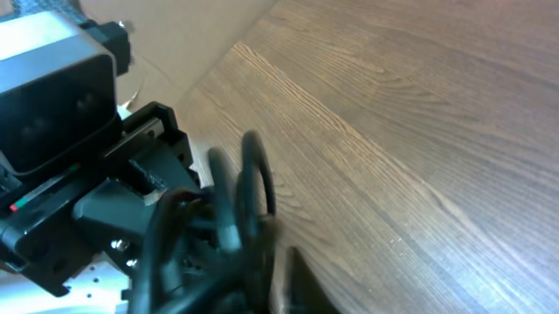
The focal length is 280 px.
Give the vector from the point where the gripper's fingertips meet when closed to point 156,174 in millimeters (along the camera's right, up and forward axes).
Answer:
(-56, 26, 38)

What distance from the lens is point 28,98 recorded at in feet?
0.274

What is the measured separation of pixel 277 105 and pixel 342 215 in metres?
0.296

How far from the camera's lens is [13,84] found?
0.255 feet

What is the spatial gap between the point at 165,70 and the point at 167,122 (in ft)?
2.385

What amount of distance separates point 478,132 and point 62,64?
1.556ft

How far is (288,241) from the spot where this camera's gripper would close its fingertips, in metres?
0.398

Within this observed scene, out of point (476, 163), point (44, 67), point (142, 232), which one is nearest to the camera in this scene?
point (44, 67)

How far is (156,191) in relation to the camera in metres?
0.132

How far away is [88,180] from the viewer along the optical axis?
12.1 cm

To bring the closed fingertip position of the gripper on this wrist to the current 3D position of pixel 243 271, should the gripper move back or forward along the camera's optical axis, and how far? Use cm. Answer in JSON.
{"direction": "back", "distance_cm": 2.4}

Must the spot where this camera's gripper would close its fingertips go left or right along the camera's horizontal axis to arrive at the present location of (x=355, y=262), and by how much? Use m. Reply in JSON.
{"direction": "right", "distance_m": 0.113}

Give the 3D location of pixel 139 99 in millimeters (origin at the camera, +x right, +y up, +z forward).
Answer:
(-401, 162, 820)

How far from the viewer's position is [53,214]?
0.110 m

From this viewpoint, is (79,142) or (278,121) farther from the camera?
(278,121)

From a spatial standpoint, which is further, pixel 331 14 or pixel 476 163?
pixel 331 14

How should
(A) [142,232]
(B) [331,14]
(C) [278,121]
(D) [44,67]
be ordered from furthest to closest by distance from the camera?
(B) [331,14] → (C) [278,121] → (A) [142,232] → (D) [44,67]

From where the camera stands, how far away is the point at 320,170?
19.94 inches

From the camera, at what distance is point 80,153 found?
12.4 centimetres

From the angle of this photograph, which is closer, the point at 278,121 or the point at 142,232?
the point at 142,232

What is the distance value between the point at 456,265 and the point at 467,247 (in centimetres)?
2.7

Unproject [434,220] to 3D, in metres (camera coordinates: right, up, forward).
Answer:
(0.213, -0.088, 0.381)

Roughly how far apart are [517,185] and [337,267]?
25.6 centimetres

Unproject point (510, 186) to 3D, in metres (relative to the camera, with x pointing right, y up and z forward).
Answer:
(0.295, -0.039, 0.355)

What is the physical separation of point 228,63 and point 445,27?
54.7 cm

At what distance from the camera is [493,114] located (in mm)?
402

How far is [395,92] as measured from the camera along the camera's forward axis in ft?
1.638
